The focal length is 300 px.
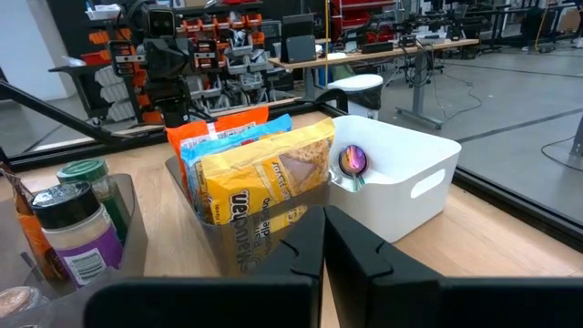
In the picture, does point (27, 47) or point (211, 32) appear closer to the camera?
point (211, 32)

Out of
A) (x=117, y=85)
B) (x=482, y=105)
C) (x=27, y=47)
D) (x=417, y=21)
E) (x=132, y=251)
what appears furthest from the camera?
(x=27, y=47)

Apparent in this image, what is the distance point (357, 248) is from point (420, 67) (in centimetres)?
322.2

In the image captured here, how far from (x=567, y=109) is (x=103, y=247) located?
157.04 inches

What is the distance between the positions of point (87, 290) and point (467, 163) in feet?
8.112

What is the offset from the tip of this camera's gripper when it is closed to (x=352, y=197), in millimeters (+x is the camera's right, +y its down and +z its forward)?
(53, 15, 203)

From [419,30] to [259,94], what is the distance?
1736 millimetres

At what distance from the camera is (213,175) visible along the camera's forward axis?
8.56 inches

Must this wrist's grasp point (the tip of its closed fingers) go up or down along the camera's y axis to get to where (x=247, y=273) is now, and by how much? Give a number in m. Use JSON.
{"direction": "down", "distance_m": 0.084}

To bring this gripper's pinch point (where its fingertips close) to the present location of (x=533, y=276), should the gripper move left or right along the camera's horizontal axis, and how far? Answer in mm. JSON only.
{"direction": "right", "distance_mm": 203}

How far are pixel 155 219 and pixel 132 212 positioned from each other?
0.065 metres

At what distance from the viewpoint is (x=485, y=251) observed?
0.290 m

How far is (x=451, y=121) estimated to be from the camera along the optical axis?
295.5 centimetres

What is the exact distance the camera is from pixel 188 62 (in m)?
0.507

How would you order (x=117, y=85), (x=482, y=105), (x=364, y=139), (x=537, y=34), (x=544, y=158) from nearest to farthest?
1. (x=364, y=139)
2. (x=544, y=158)
3. (x=117, y=85)
4. (x=482, y=105)
5. (x=537, y=34)

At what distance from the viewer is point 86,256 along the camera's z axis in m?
0.253

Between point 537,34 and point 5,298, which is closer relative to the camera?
point 5,298

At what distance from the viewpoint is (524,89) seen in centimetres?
364.7

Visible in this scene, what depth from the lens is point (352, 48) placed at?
2.841 metres

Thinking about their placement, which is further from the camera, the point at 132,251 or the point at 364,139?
the point at 364,139

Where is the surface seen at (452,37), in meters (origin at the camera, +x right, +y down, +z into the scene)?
(1.511, -1.213, 2.766)

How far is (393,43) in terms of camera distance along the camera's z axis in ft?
8.653

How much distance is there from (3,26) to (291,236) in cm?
577.4

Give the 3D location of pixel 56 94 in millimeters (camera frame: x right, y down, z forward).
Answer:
(-3604, -1087, 4431)

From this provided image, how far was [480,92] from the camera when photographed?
372.4 cm

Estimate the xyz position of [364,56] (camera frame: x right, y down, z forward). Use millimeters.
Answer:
(610, -931, 2491)

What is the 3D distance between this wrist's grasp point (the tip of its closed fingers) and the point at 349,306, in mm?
40
